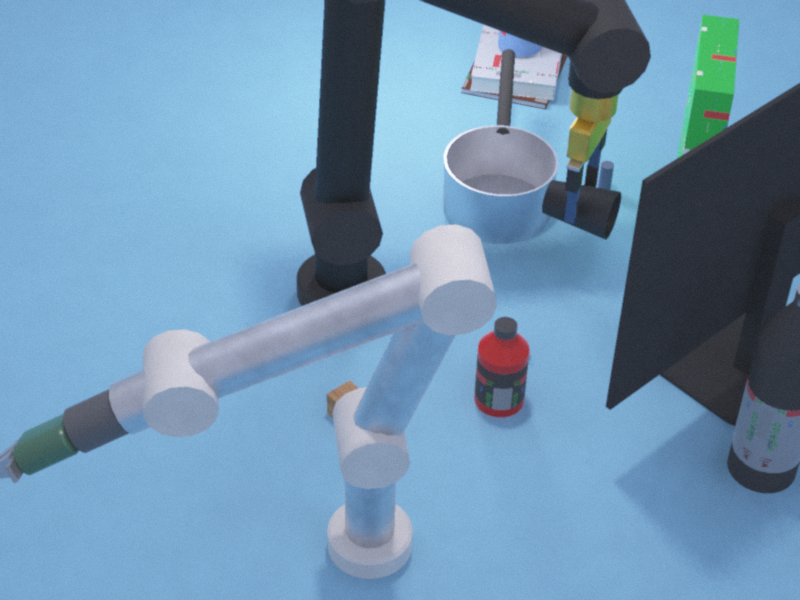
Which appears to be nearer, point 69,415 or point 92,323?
point 69,415

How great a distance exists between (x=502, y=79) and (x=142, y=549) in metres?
0.969

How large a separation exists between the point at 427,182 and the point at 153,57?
1.872ft

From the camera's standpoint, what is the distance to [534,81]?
2.521 meters

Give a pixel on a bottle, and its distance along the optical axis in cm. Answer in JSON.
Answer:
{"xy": [501, 370], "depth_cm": 196.7}

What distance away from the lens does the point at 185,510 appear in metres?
1.904

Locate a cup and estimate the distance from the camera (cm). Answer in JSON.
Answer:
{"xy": [591, 207], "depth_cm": 213.4}

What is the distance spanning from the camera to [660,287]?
5.924 feet

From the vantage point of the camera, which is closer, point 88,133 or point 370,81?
point 370,81

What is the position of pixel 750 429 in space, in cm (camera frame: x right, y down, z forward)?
(43.3, 16.0, 188.6)

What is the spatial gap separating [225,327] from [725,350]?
696 mm

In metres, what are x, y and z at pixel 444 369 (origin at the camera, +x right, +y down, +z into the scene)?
(0.061, 0.095, 2.091)

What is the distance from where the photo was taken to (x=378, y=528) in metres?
1.800

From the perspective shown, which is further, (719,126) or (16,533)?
(719,126)

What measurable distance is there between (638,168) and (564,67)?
29.2 cm

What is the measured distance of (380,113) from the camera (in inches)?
99.03

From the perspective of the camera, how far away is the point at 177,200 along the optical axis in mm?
2343

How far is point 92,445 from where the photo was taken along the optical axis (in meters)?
1.643

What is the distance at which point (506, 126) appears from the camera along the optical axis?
2338mm
